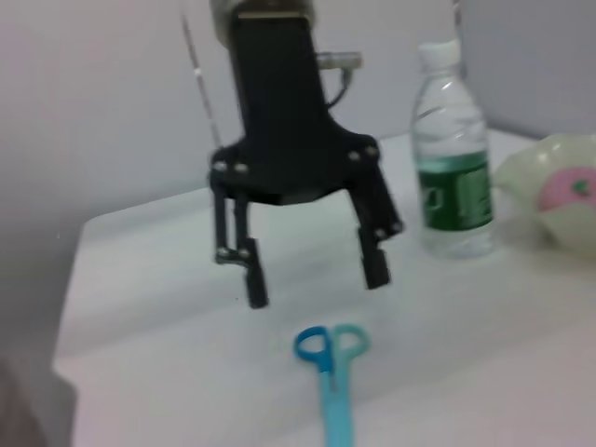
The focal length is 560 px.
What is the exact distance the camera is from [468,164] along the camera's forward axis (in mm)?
442

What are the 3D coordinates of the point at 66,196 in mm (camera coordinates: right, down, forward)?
(-332, -39, 794)

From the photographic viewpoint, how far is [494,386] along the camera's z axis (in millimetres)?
329

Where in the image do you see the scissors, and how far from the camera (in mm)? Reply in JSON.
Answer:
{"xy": [332, 373], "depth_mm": 359}

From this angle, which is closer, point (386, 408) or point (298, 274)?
point (386, 408)

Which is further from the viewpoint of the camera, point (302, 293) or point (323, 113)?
point (302, 293)

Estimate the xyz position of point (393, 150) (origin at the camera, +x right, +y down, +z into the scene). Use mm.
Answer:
(131, -109, 827)

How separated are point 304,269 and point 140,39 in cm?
43.5

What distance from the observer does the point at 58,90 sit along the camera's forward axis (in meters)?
0.747

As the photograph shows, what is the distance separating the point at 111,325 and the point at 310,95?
29.9cm

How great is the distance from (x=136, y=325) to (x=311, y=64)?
287 millimetres

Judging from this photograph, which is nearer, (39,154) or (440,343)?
(440,343)

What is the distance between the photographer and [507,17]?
2.440 feet

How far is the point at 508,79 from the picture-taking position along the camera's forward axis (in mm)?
780

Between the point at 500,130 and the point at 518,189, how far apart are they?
1.267 ft

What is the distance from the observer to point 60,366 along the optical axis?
0.445 m

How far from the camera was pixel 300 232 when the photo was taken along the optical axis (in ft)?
1.968

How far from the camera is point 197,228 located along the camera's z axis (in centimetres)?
67.3
